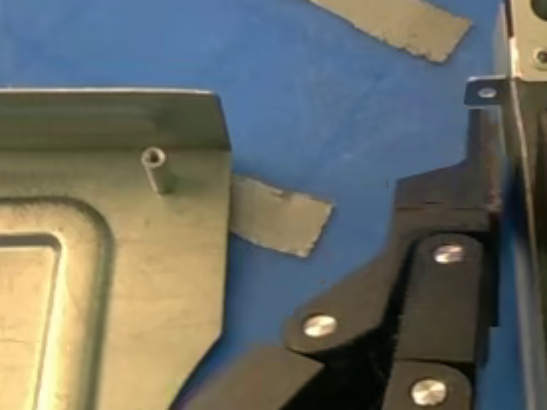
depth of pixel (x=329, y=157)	219 mm
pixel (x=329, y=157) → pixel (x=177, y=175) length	37 mm
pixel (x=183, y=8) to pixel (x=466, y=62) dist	78 mm
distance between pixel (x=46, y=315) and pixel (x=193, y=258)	31 mm
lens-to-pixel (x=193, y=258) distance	201 mm
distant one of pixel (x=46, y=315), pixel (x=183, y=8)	pixel (x=183, y=8)
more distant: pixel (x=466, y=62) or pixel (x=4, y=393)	pixel (x=466, y=62)
